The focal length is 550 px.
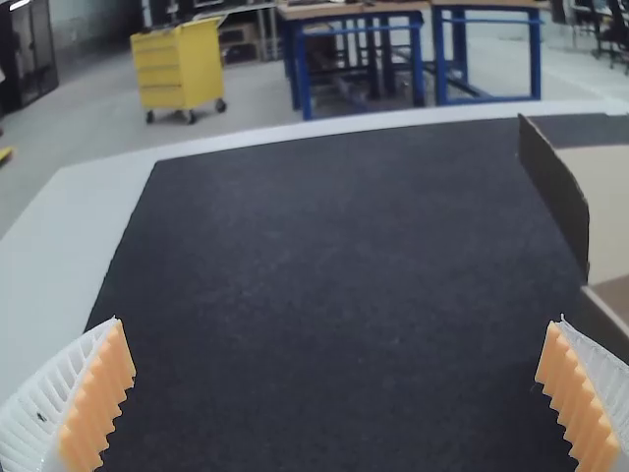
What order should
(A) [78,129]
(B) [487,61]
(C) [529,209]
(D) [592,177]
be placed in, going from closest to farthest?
(D) [592,177] → (C) [529,209] → (A) [78,129] → (B) [487,61]

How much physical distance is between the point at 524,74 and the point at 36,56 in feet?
23.119

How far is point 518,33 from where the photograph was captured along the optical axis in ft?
22.887

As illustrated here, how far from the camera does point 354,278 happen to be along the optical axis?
1.722ft

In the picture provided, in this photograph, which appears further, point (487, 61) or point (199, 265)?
point (487, 61)

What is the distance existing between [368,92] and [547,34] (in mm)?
4373

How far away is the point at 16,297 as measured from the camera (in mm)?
550

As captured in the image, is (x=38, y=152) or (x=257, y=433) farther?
(x=38, y=152)

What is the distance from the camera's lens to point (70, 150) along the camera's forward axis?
4642 mm

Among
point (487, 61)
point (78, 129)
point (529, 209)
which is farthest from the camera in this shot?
point (487, 61)

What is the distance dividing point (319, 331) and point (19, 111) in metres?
9.319

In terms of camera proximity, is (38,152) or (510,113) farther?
(38,152)

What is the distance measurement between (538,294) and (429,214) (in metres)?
0.202

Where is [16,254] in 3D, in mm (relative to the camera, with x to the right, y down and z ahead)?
(-475, 12, 663)

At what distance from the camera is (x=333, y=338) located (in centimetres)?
44.3

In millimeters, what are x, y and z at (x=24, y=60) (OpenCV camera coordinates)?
(-4917, -2895, 6564)

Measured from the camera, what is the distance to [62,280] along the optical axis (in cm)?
57.6

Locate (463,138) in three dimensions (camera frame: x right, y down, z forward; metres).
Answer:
(0.215, -0.186, 0.901)

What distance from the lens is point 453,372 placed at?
391mm

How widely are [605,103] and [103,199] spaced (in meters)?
1.113

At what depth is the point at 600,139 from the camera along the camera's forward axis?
877 millimetres

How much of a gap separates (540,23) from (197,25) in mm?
3197

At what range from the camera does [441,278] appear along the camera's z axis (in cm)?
50.9
